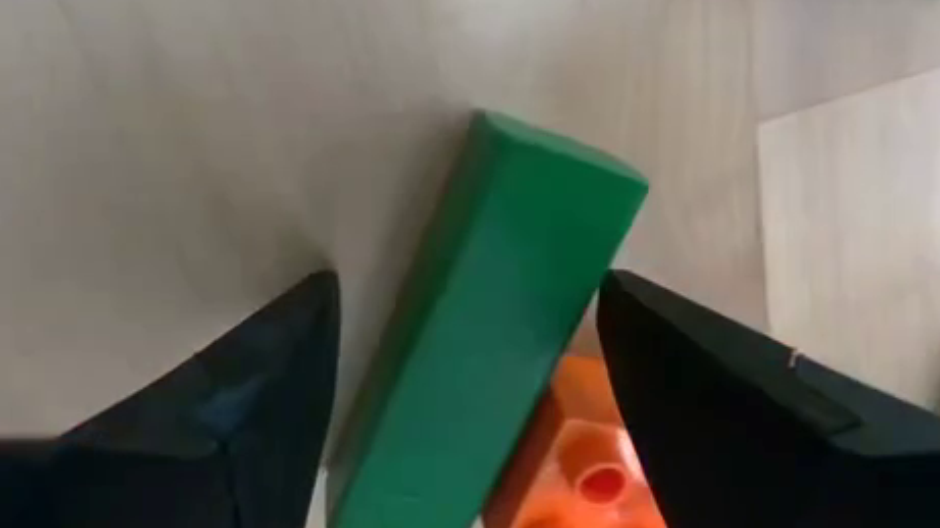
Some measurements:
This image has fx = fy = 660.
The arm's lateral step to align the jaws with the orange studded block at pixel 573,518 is 0.7 in right.
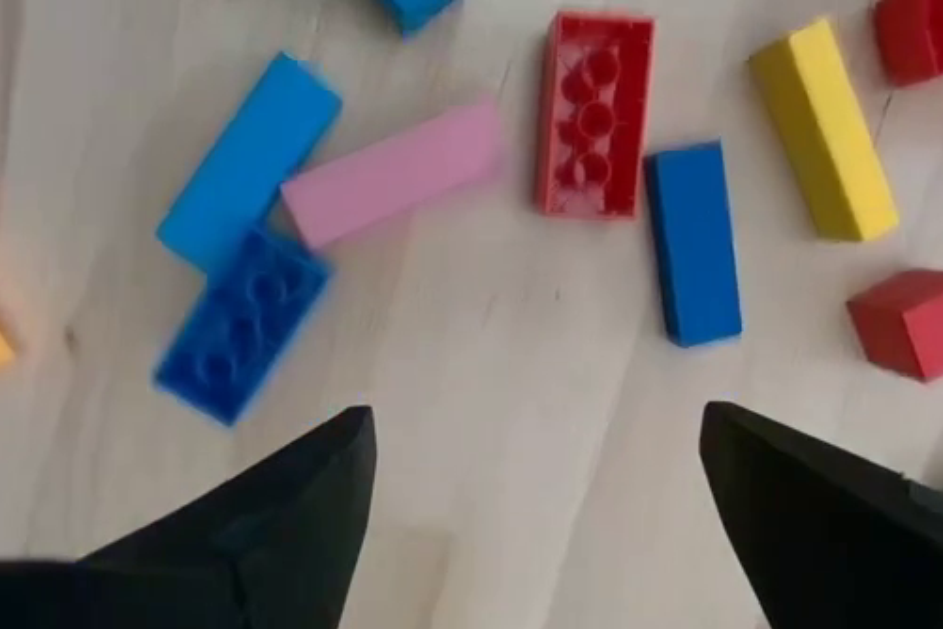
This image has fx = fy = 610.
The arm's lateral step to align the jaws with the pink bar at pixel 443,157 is 0.8 in left.
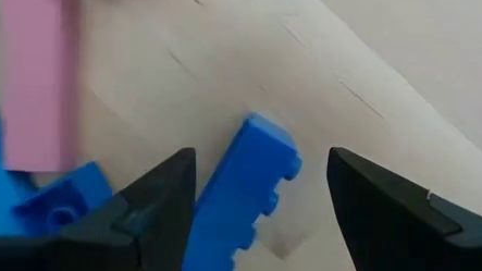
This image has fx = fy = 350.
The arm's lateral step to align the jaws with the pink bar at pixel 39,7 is 3.4 in left.
